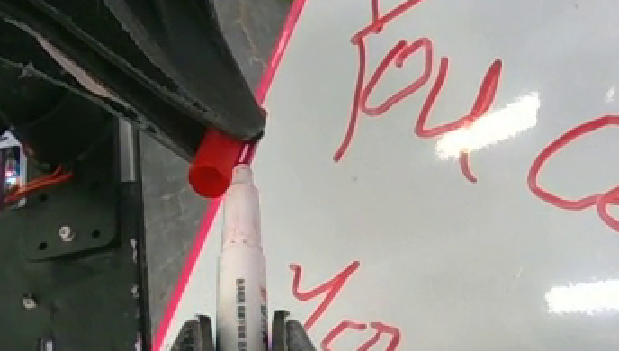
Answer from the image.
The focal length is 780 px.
Estimate the distance from the camera to the white marker at 239,299.
[a] 8 inches [b] 6 inches [c] 12 inches [d] 4 inches
b
What distance is point 350,40 from the camera at?
[a] 39 inches [b] 14 inches [c] 23 inches
b
Distance, the white marker at 239,299 to point 402,243?
[a] 8 inches [b] 14 inches
a
